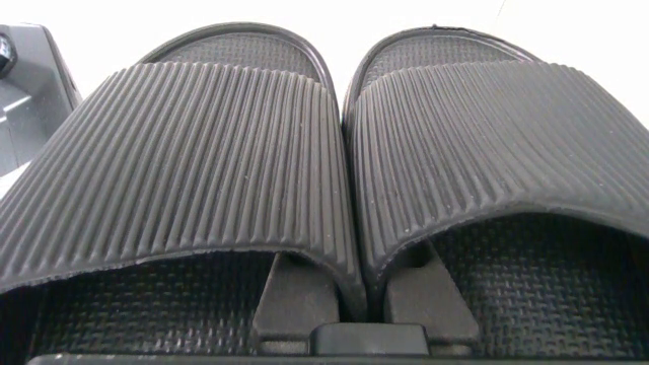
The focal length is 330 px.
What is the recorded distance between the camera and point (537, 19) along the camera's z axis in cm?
35.5

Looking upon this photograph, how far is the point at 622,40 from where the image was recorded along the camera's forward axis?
12.90 inches

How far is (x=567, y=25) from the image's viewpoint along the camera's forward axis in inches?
13.58

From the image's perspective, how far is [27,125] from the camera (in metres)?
0.367

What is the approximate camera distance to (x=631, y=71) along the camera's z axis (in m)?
0.315

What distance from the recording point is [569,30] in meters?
0.343

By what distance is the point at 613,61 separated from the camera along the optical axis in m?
0.322

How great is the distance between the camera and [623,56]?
0.322m

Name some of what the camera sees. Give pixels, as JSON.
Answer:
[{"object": "black slippers", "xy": [203, 152]}]
